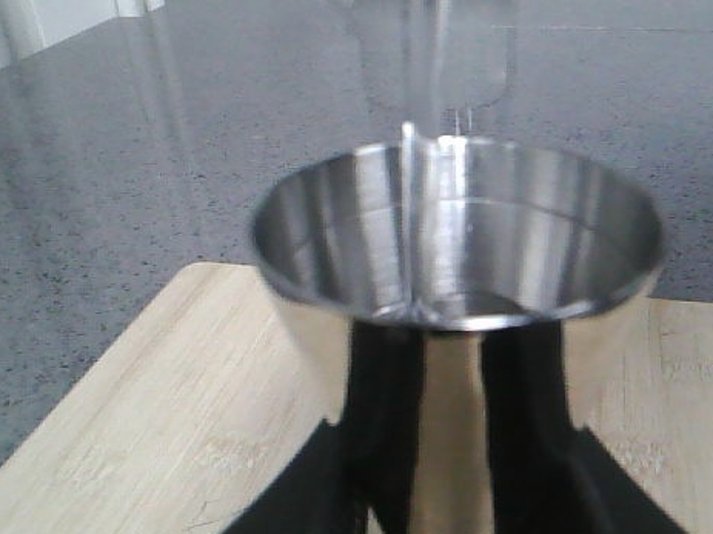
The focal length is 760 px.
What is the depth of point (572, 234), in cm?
10.0
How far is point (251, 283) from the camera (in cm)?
31.3
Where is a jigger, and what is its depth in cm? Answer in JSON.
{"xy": [458, 333], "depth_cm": 6.6}
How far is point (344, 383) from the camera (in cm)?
7.5
